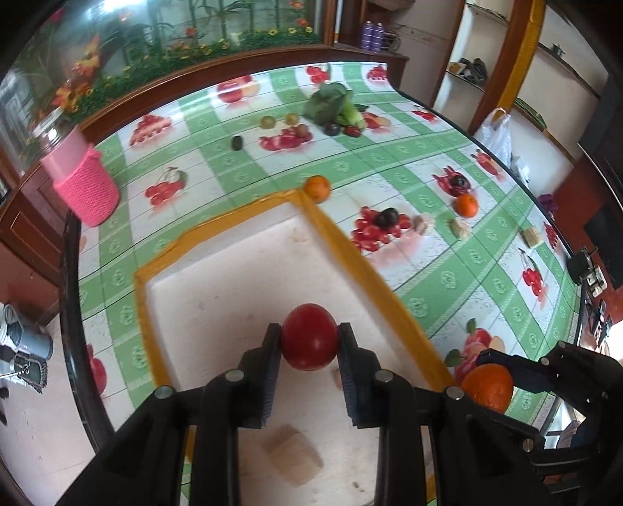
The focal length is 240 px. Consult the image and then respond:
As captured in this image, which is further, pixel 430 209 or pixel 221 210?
pixel 430 209

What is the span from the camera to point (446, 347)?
0.198m

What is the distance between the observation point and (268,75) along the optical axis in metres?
0.374

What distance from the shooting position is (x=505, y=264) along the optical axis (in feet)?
0.825

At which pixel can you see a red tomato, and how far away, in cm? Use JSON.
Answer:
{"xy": [310, 337], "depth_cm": 10.2}

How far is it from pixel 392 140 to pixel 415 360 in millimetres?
362

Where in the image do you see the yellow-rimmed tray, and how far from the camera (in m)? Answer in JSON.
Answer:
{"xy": [343, 249], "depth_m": 0.204}

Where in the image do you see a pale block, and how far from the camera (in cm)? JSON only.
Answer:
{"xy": [294, 459], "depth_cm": 12.6}

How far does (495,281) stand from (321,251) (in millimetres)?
230

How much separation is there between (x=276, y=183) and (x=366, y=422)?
27.5 cm

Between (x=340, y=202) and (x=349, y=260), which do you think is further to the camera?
(x=340, y=202)

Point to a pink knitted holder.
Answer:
(84, 187)

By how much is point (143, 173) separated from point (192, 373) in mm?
319

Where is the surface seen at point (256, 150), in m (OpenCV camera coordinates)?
(-0.077, -0.176, 0.321)

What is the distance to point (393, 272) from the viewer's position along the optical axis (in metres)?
0.235

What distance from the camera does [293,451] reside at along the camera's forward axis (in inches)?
5.13

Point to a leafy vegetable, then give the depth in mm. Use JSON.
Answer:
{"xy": [335, 105], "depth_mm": 326}

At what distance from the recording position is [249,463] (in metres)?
0.143

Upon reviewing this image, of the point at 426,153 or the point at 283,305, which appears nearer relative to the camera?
the point at 283,305

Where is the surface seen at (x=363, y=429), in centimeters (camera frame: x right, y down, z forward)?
(4.6, 13.4, 16.2)

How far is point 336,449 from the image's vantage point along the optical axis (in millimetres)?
153

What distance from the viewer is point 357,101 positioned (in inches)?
17.25
